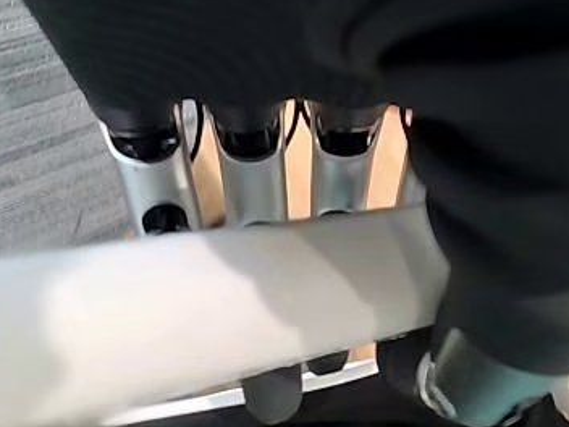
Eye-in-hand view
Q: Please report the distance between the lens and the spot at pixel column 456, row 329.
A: The estimated depth of the spot at pixel column 456, row 329 from the camera is 77 millimetres.
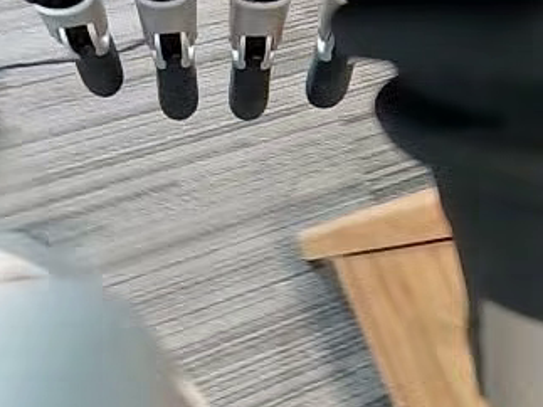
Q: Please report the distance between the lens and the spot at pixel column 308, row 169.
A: The estimated depth of the spot at pixel column 308, row 169 from the camera is 636 millimetres.
